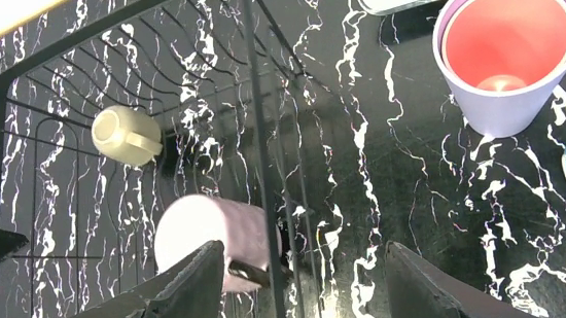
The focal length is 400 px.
### Which one's nearer, the mauve cup at column 497, row 113 or the mug at column 127, row 134?
the mauve cup

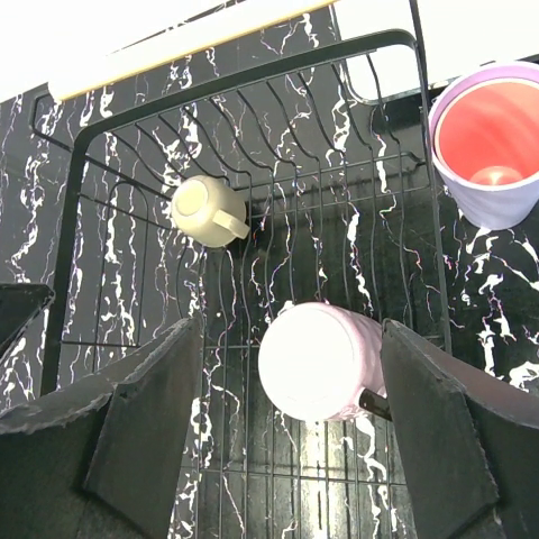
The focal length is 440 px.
### Which one's nearer, the mug at column 209, row 210 or the mauve cup at column 491, row 207?
the mauve cup

